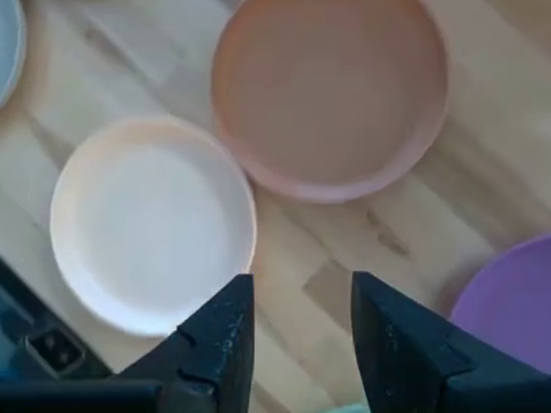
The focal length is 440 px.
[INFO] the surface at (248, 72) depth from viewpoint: 37.6 centimetres
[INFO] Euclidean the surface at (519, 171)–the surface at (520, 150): 1.6 centimetres
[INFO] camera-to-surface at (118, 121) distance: 39.4 centimetres
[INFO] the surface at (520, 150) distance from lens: 34.8 centimetres
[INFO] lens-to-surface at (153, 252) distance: 39.6 centimetres
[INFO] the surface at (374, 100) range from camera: 36.2 centimetres
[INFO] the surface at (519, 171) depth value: 34.9 centimetres
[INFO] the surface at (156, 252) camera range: 39.6 centimetres
